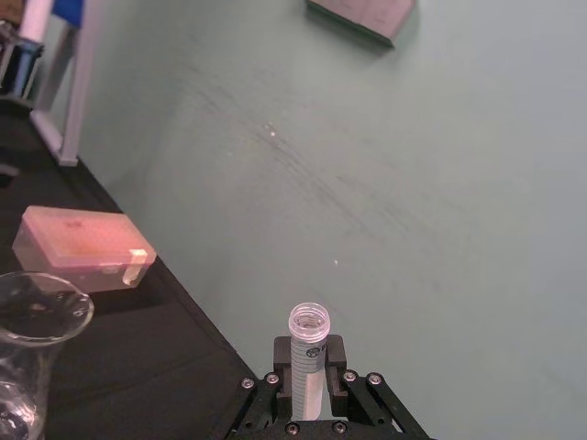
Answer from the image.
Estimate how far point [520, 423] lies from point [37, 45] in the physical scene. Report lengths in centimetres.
Approximately 93.2 cm.
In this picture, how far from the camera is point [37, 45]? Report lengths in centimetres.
Approximately 47.4 cm.
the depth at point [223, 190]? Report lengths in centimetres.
Approximately 92.3 cm.
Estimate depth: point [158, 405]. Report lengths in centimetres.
Approximately 32.7 cm.
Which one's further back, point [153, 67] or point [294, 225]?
Point [153, 67].
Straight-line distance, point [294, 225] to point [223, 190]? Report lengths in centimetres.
Approximately 22.6 cm.
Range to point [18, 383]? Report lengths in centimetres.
Approximately 17.3 cm.
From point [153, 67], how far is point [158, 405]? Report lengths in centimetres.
Approximately 101.2 cm.
